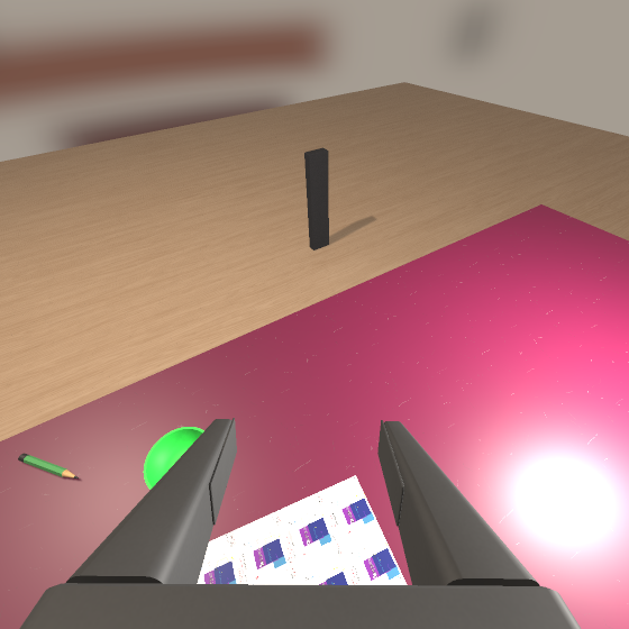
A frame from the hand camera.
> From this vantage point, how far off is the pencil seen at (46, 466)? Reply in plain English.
Maybe 0.411 metres.
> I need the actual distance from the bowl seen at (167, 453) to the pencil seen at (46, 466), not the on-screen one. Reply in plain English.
It comes to 0.148 metres.
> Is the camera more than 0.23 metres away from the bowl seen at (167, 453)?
Yep
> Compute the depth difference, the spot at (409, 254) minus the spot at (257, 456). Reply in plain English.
By about 1.608 metres.
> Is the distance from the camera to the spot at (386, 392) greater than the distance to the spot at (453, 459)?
Yep
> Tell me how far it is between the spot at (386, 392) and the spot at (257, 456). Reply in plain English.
That's roughly 0.196 metres.
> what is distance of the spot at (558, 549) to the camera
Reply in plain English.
Somewhere near 0.340 metres.
